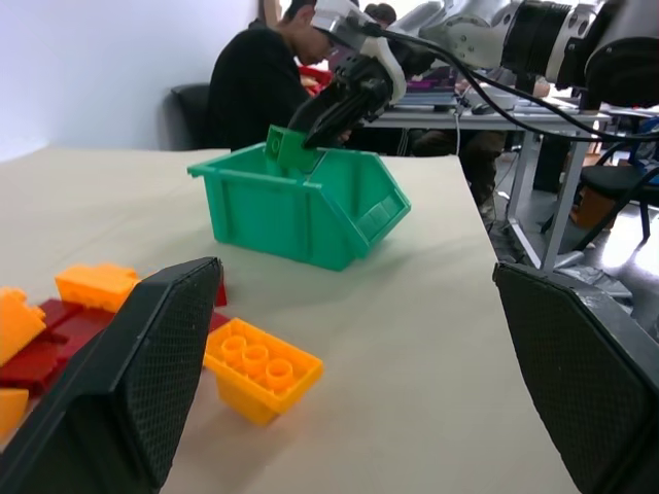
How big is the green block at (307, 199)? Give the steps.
Actual size ≈ 20.6 cm
Endpoints: (188, 169), (398, 222)
Size in the image = √((398 - 188)² + (222 - 169)²) = 217 px
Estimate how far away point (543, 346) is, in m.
0.08
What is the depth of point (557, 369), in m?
0.08
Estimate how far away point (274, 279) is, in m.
0.37
